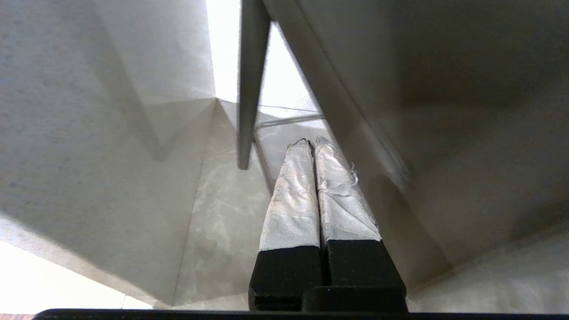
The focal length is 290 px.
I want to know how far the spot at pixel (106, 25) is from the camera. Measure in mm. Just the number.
276

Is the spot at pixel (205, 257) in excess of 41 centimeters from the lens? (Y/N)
Y

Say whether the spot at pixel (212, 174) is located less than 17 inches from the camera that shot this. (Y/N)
N

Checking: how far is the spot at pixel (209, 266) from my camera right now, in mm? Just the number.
620

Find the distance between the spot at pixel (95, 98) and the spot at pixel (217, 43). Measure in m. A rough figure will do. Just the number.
0.54

